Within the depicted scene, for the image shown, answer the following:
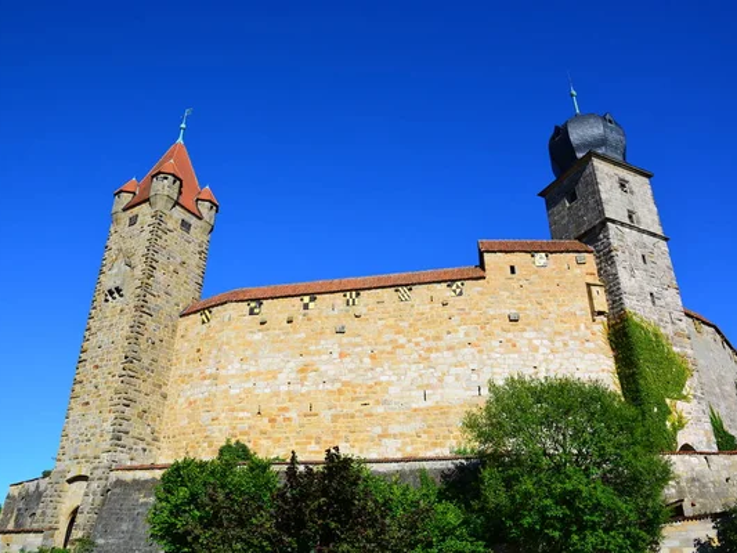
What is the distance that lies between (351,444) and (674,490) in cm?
1151

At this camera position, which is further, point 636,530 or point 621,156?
point 621,156

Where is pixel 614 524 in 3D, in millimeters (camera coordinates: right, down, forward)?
(6263, 6317, 15652)

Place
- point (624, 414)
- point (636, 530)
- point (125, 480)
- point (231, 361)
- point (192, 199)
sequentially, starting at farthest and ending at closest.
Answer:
1. point (192, 199)
2. point (231, 361)
3. point (125, 480)
4. point (624, 414)
5. point (636, 530)

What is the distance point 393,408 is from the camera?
81.0 ft

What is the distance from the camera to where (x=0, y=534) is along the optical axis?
22073 mm

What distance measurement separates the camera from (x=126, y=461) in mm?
24053

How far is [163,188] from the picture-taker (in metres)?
29.4

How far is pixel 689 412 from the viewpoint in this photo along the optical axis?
77.2ft

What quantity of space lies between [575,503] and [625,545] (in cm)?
154

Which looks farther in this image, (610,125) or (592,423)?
(610,125)

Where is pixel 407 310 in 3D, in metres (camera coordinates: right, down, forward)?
(1.68, 1.47, 26.66)

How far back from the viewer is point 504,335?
1006 inches

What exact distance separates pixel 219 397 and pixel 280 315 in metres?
4.35

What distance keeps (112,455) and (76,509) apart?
2.19 metres

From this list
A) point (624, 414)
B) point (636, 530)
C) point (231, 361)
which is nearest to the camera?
point (636, 530)

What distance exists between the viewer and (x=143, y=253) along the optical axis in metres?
27.9

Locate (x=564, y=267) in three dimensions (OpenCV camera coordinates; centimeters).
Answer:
(862, -39, 2703)

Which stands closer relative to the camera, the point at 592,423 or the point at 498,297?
the point at 592,423

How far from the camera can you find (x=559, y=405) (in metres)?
18.1

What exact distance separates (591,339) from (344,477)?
1528cm

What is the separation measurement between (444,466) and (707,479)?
898 cm

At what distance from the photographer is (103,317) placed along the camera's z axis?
27332 millimetres
